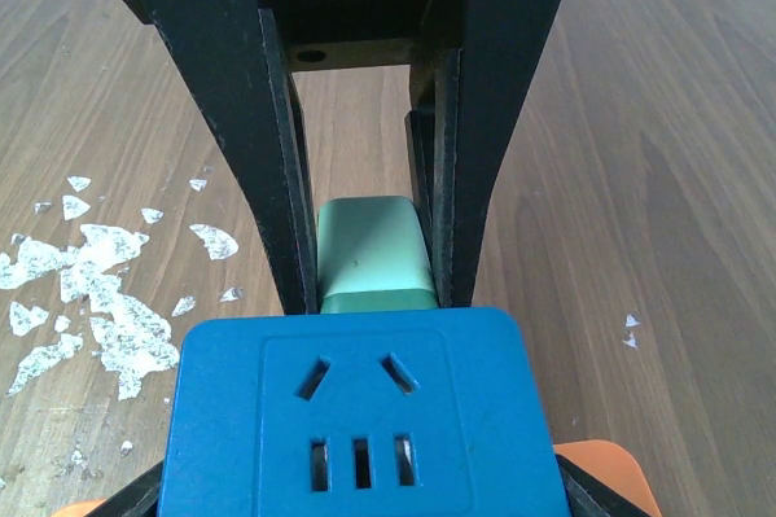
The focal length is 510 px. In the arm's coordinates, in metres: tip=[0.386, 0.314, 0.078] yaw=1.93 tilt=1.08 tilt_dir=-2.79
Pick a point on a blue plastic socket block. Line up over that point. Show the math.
Blue plastic socket block: at (359, 471)
Spot straight below the gripper: (366, 485)
Offset right in the image: about -0.001 m
Offset up in the image: about -0.004 m
Image right, in the arm's axes = (cos(yaw), sin(yaw)) = (cos(1.93), sin(1.93)) = (-0.352, 0.936)
Image up, in the arm's axes = (-sin(yaw), cos(yaw)) = (-0.936, -0.352)
Move = offset right * image right + offset up * image up = -0.001 * (-0.352, 0.936) + (-0.004) * (-0.936, -0.352) = (0.004, 0.000) m
Goal = tip + move = (0.386, 0.314) + (0.004, 0.000) = (0.390, 0.314) m
Length of the move = sqrt(0.004^2 + 0.000^2) = 0.004 m
Lined up before moving (within 0.02 m)? 0.004 < 0.02, so yes
